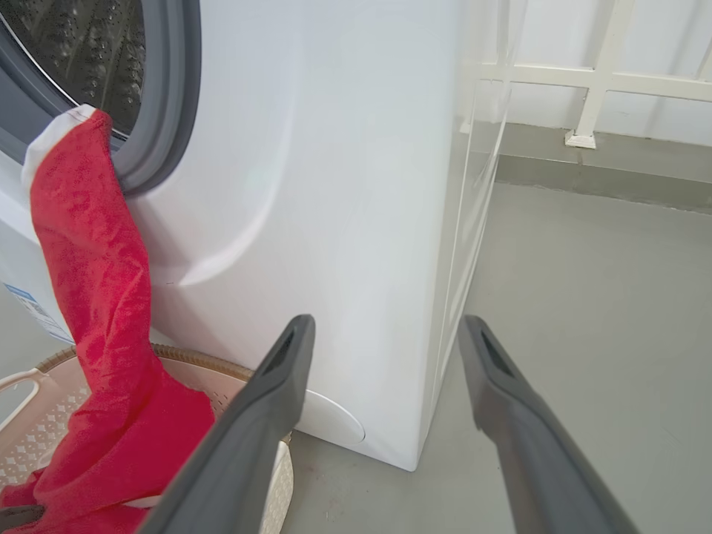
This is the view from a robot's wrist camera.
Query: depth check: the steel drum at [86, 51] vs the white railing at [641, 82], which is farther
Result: the white railing
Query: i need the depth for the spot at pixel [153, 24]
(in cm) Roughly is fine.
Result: 20 centimetres
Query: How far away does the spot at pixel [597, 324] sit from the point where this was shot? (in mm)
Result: 564 millimetres
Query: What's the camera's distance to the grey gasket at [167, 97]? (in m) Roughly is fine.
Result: 0.23 metres
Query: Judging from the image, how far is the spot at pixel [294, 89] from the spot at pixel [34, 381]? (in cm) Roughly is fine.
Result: 41 centimetres
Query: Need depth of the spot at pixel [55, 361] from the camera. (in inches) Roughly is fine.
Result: 15 inches
